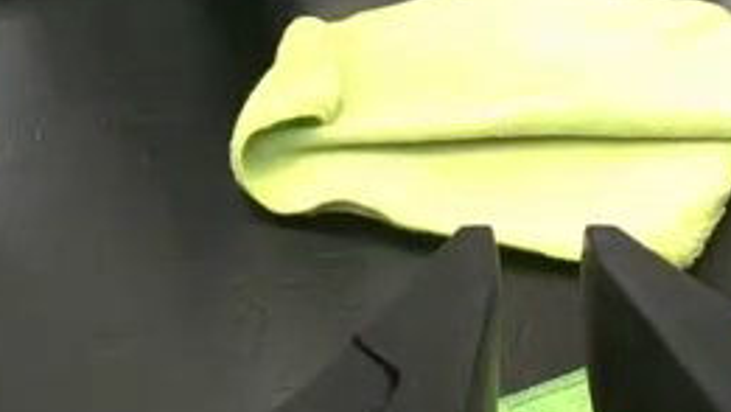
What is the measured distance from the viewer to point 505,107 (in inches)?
15.57

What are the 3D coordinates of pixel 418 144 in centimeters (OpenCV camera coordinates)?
(2.4, -2.8, 40.0)

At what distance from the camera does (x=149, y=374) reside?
1.013 feet

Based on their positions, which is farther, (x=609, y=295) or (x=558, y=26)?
(x=558, y=26)

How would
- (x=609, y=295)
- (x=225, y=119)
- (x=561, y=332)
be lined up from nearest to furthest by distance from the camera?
(x=609, y=295)
(x=561, y=332)
(x=225, y=119)

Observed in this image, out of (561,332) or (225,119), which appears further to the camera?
(225,119)

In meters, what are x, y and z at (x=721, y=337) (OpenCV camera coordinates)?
(0.030, 0.011, 0.074)

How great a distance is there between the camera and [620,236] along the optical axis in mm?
101

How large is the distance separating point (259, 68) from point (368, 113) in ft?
0.363

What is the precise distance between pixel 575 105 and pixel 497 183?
0.183 ft

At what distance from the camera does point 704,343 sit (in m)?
0.073

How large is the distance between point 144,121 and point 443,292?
401mm

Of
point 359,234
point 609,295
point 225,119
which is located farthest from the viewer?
point 225,119

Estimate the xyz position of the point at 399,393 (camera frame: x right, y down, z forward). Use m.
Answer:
(0.003, 0.013, 0.068)

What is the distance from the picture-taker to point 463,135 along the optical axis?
392 millimetres

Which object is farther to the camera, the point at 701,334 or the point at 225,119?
the point at 225,119

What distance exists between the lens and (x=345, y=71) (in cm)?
45.9

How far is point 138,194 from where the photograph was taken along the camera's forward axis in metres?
0.407

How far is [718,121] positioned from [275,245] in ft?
0.620

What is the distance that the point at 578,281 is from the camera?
310mm

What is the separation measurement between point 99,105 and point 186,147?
82mm

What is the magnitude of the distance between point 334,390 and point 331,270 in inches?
10.71

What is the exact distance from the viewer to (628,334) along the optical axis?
0.275 feet
